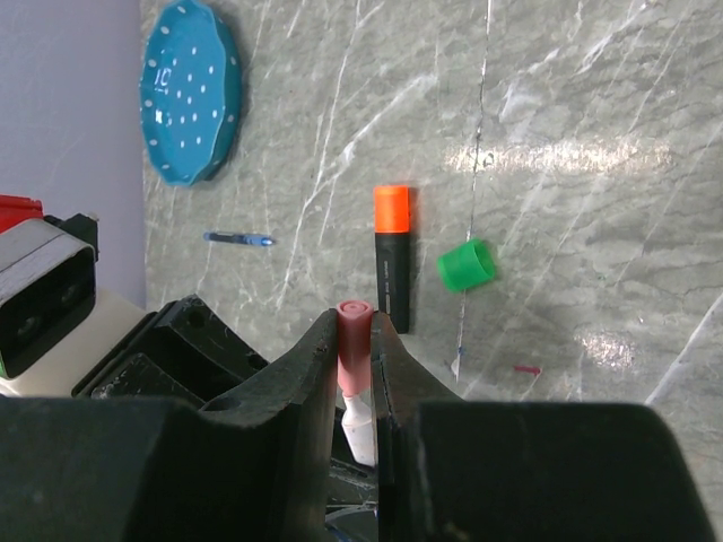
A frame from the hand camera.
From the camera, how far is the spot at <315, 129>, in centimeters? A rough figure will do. Looks like 37cm.
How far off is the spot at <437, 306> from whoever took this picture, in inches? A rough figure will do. 12in.
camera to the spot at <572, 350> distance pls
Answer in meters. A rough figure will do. I'd say 0.25m.
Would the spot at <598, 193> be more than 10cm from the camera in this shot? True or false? true
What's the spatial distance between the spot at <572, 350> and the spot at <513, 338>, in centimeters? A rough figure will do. roughly 3cm
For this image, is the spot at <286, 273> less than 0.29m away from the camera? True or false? false
